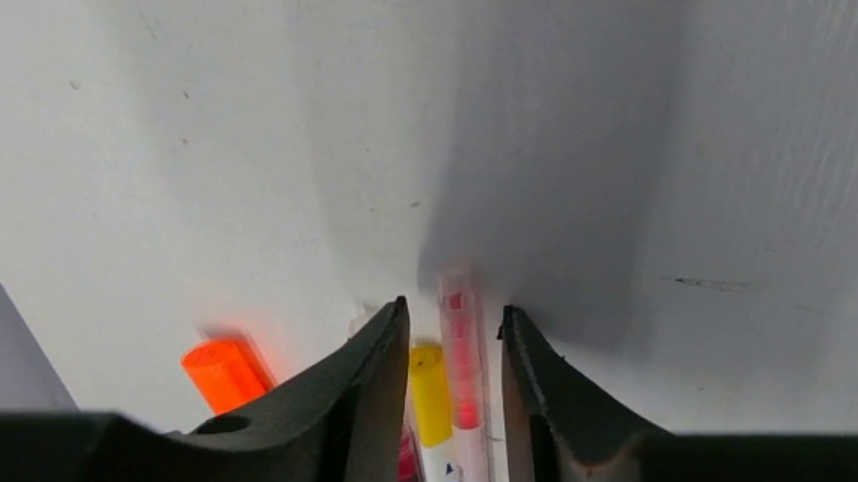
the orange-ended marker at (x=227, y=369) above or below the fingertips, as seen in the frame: below
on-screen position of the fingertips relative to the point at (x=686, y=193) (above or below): below
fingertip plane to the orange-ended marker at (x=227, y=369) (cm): 1.5
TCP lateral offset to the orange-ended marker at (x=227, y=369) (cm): left by 8.3
